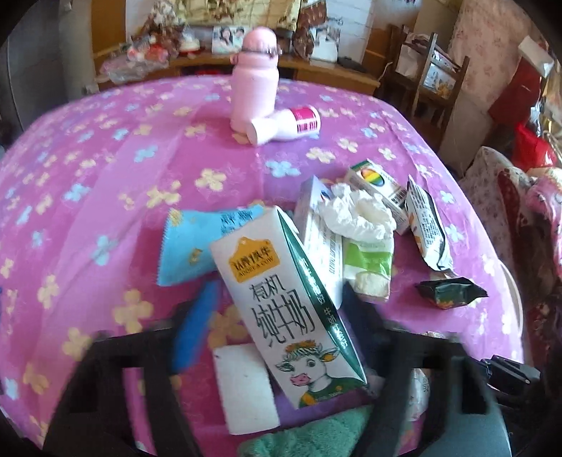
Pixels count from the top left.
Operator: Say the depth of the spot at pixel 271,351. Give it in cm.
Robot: 10.9 centimetres
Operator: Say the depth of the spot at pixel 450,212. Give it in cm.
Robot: 29.0 centimetres
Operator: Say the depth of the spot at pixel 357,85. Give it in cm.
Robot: 111.4 centimetres
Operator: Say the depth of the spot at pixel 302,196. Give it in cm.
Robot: 20.5 centimetres
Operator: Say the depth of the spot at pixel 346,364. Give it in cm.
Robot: 10.1 centimetres
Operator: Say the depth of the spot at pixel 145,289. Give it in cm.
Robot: 15.9 centimetres
